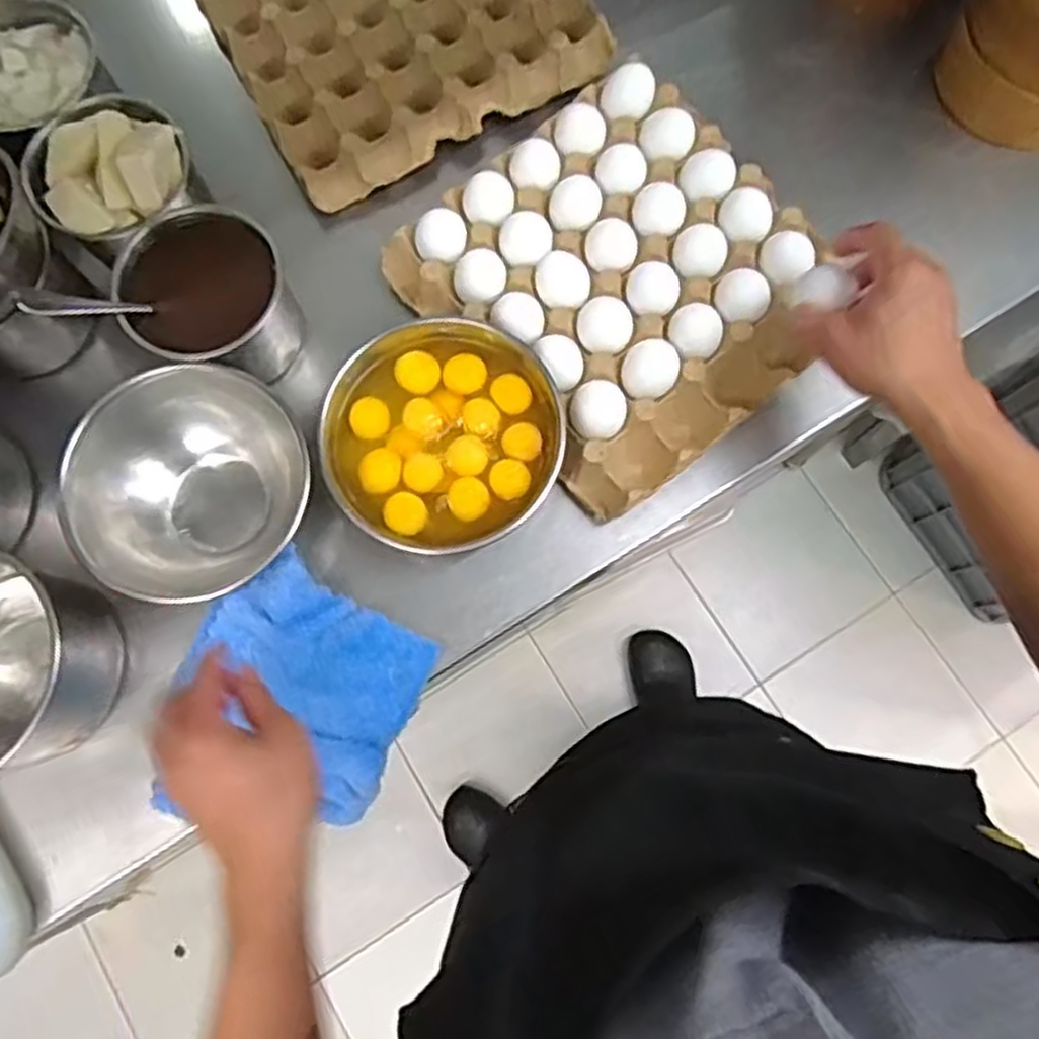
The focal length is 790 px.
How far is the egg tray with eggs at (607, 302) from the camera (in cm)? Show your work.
Edges: (508, 150), (744, 422)
Physical size ≈ 28.3 cm
Size in the image = √((744 - 508)² + (422 - 150)²) = 360 px
Depth = focal length · physical size / size in the image = 790 · 28.3 / 360 = 62.1 cm
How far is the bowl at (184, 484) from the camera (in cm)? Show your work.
Edges: (58, 481), (311, 481)
Physical size ≈ 18.6 cm
Size in the image = 311 - 58 = 253 px
Depth = focal length · physical size / size in the image = 790 · 18.6 / 253 = 58.1 cm
